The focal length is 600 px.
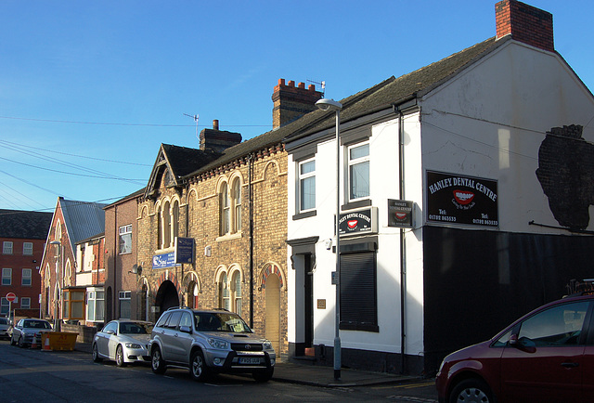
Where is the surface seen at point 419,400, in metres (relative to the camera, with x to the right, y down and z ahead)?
(2.25, 3.65, 11.03)

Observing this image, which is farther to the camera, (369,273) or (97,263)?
(97,263)

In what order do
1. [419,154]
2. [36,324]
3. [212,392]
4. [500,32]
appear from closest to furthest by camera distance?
[212,392]
[419,154]
[500,32]
[36,324]

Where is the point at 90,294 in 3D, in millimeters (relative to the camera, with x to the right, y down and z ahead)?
(-12860, 5809, 37469)

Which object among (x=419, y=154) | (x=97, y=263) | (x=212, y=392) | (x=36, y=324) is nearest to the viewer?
(x=212, y=392)

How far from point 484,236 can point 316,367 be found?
238 inches

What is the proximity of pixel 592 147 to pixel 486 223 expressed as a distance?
5864 millimetres

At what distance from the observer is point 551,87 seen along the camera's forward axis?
18.2 meters

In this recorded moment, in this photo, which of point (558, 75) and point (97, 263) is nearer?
point (558, 75)

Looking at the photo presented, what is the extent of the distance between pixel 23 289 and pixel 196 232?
51355 millimetres

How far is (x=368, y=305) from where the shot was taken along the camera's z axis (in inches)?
628

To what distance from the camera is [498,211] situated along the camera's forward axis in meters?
16.2

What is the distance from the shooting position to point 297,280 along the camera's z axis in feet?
62.9

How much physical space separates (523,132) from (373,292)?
21.0 ft

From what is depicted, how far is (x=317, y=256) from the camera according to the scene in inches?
715

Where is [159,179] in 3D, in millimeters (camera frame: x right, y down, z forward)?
(-6722, -1064, 29344)

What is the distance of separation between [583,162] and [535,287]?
465cm

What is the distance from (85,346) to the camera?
30094 mm

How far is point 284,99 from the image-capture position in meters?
27.2

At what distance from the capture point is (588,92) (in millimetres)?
19062

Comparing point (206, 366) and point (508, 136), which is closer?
point (206, 366)

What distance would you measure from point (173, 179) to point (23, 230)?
5147cm

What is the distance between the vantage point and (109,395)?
38.7ft
